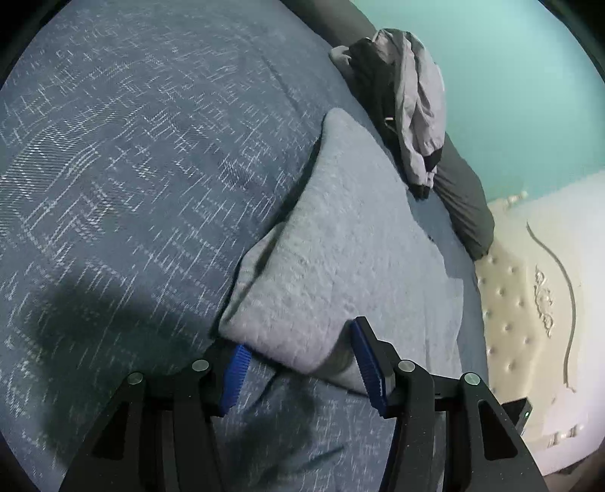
Operator: Report the depth value at the blue bedcover seen at (132, 170). (in centimetres) Leave out the unit.
Robot: 8
Operator: Where along the depth axis is the dark pillow seen at (465, 197), counting from the camera? (in centimetres) Leave out the unit.
Robot: 84
Operator: Identify whichever of the spot at (196, 195) and the grey knit garment seen at (340, 257) lies farther from the camera.
Robot: grey knit garment seen at (340, 257)
Operator: Find out if the spot at (482, 310) is farther than 70 cm from the camera
Return a boolean.
Robot: True
